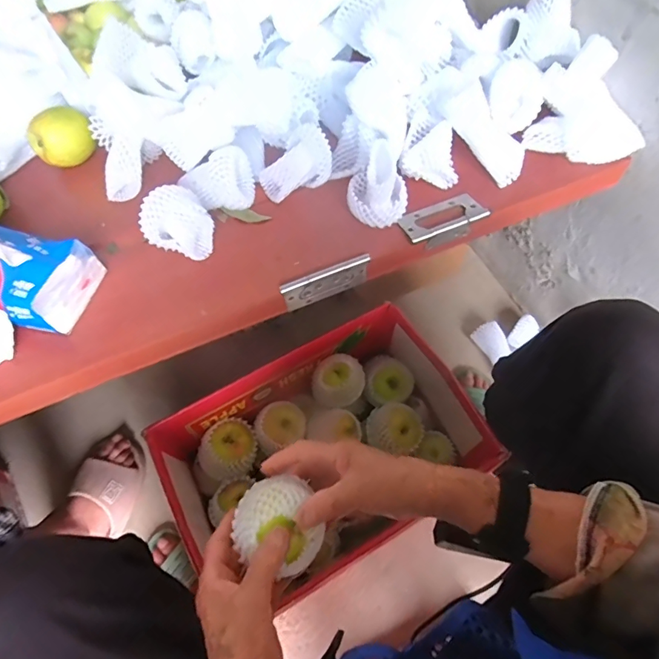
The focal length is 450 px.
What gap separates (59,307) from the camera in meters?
0.44

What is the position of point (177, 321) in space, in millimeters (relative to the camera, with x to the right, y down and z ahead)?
(-159, -9, 465)

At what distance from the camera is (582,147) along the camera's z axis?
529mm

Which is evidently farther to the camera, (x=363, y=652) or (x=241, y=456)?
(x=241, y=456)

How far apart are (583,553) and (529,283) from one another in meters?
0.62

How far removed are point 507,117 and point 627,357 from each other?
1.029 feet

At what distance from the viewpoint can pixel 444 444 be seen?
645 millimetres

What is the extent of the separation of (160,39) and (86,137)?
20.0 centimetres

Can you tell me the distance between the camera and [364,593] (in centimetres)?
68.6

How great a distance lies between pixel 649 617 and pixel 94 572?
0.39m

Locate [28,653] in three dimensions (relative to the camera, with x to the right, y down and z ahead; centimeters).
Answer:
(-19.2, 20.7, 28.5)

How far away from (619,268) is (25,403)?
0.76 meters

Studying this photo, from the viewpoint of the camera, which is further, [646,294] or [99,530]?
[99,530]

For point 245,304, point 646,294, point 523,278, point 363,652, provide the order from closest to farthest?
point 363,652 < point 245,304 < point 646,294 < point 523,278

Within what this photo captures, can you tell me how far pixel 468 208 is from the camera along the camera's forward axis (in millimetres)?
517

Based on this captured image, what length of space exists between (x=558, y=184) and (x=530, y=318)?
329 millimetres

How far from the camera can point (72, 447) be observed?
0.82 metres

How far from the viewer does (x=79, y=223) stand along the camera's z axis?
538 millimetres

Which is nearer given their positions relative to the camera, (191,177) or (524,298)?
(191,177)

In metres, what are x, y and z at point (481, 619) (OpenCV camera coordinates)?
(0.104, 0.199, 0.306)

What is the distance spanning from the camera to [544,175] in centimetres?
54.6

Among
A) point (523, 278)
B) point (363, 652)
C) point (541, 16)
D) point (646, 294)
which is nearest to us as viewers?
point (363, 652)

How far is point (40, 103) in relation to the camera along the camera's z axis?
0.59 meters
